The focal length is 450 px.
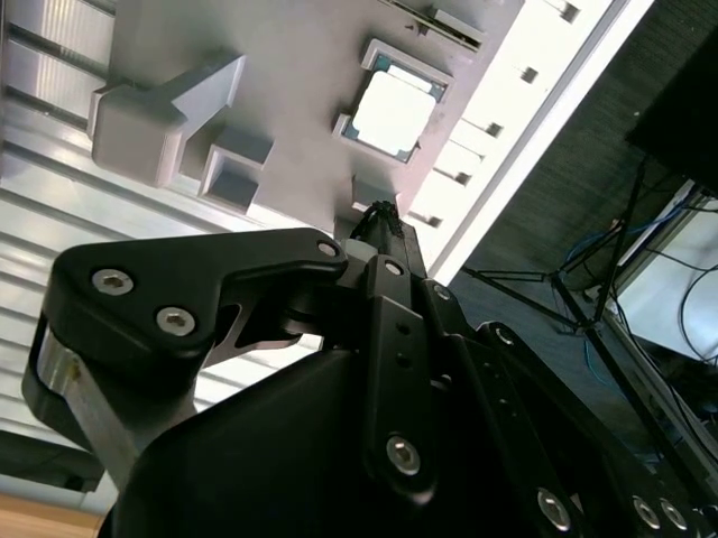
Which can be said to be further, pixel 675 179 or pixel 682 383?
pixel 682 383

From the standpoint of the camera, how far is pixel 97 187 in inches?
12.80

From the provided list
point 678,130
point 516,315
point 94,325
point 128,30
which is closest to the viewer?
point 94,325

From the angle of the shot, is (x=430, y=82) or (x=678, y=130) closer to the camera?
(x=430, y=82)

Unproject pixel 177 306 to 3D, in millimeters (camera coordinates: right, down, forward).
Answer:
(-32, 7, 78)

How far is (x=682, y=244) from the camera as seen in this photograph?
46.13 inches

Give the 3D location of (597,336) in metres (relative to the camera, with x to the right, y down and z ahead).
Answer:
(0.551, 0.164, 1.014)

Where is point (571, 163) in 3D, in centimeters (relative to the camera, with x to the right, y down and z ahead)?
(57.5, -27.6, 118.7)

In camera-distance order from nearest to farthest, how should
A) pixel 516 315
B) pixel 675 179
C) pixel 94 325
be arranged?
1. pixel 94 325
2. pixel 675 179
3. pixel 516 315

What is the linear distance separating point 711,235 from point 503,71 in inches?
47.59

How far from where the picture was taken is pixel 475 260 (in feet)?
4.453

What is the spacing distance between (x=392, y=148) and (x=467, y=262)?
3.650 ft

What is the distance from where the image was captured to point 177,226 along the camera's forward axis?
0.344 metres

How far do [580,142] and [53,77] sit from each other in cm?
118.7

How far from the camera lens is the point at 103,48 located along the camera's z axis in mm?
275

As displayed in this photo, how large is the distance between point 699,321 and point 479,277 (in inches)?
28.44

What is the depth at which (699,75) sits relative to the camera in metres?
1.012

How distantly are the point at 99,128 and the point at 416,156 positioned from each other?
7.99 inches

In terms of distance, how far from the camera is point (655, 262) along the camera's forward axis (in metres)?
1.203

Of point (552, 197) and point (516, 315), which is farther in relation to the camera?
point (516, 315)

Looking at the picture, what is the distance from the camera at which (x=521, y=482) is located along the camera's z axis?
0.228 feet

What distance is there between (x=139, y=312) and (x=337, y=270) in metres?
0.050

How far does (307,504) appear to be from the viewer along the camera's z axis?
0.198 feet
